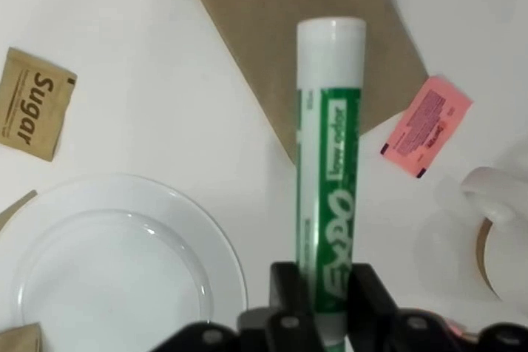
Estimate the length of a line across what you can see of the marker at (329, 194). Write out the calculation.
True span ≈ 1.7 cm
Opposite edges: (296, 194), (356, 194)
Span in pixels = 356 - 296 = 60 px
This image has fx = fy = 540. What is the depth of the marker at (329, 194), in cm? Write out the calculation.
Distance = focal length · true span / span in pixels = 540 · 1.7 / 60 = 15.3 cm
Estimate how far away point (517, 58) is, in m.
0.363
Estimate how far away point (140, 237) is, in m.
0.375
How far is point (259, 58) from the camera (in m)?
0.358
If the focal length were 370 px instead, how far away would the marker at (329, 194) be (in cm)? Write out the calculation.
Distance = focal length · true span / span in pixels = 370 · 1.7 / 60 = 10.5 cm
